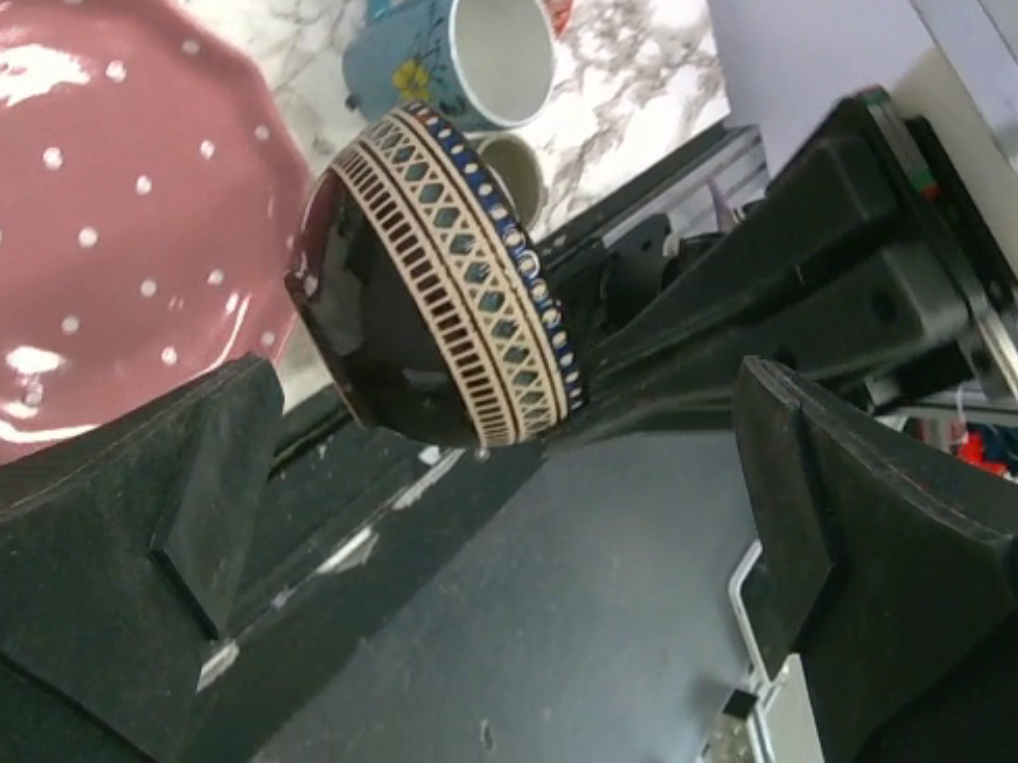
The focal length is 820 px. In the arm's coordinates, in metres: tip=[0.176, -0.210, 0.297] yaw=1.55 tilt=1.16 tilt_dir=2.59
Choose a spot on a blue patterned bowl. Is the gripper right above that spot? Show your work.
Blue patterned bowl: pixel (431, 310)
Spot straight below the gripper: (39, 341)
Error right in the image ≈ 0.030 m
Error up in the image ≈ 0.012 m
Image right, in the arm's axes = (cos(yaw), sin(yaw)) = (cos(1.55), sin(1.55)) = (0.021, 1.000)
Image up, in the arm's axes = (-sin(yaw), cos(yaw)) = (-1.000, 0.021)
Move = error right × image right + error up × image up = 0.030 × (0.021, 1.000) + 0.012 × (-1.000, 0.021) = (-0.011, 0.030) m
Target = tip + move = (0.176, -0.210) + (-0.011, 0.030) = (0.165, -0.180) m
Distance to move = √((-0.011)² + 0.030²) = 0.032 m
Lined up (within 0.02 m)? 0.032 ≥ 0.02, so no
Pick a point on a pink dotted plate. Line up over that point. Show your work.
Pink dotted plate: pixel (88, 171)
Spot straight below the gripper: (39, 341)
Error right in the image ≈ 0.016 m
Error up in the image ≈ 0.065 m
Image right, in the arm's axes = (cos(yaw), sin(yaw)) = (cos(1.55), sin(1.55)) = (0.021, 1.000)
Image up, in the arm's axes = (-sin(yaw), cos(yaw)) = (-1.000, 0.021)
Move = error right × image right + error up × image up = 0.016 × (0.021, 1.000) + 0.065 × (-1.000, 0.021) = (-0.065, 0.017) m
Target = tip + move = (0.176, -0.210) + (-0.065, 0.017) = (0.111, -0.193) m
Distance to move = √((-0.065)² + 0.017²) = 0.067 m
Lined up already (within 0.02 m)? 0.067 ≥ 0.02, so no
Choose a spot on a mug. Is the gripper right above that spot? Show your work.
Mug: pixel (458, 65)
Spot straight below the gripper: (39, 341)
Error right in the image ≈ 0.160 m
Error up in the image ≈ 0.128 m
Image right, in the arm's axes = (cos(yaw), sin(yaw)) = (cos(1.55), sin(1.55)) = (0.021, 1.000)
Image up, in the arm's axes = (-sin(yaw), cos(yaw)) = (-1.000, 0.021)
Move = error right × image right + error up × image up = 0.160 × (0.021, 1.000) + 0.128 × (-1.000, 0.021) = (-0.125, 0.163) m
Target = tip + move = (0.176, -0.210) + (-0.125, 0.163) = (0.051, -0.047) m
Distance to move = √((-0.125)² + 0.163²) = 0.205 m
Lined up (within 0.02 m)? 0.205 ≥ 0.02, so no
